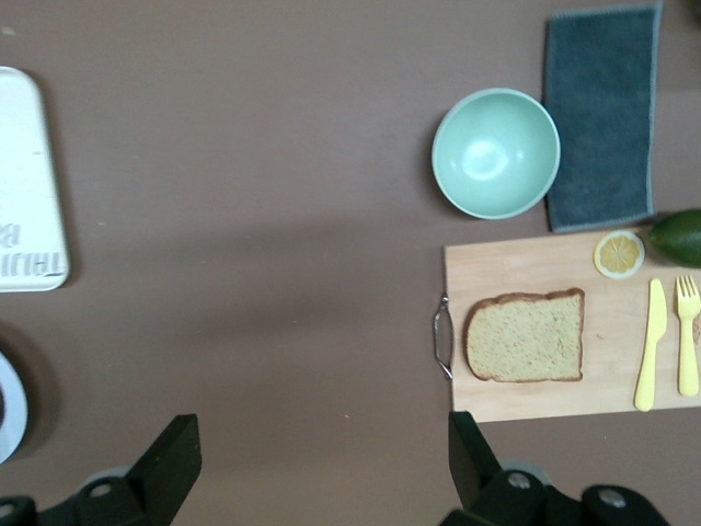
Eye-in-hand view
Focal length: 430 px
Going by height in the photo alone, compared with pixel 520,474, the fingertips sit higher.
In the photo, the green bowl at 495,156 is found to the right of the gripper.
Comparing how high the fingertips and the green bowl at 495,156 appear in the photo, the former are lower.
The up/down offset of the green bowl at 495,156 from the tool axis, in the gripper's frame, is 0.146 metres up.
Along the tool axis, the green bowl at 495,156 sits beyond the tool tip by 0.337 metres.
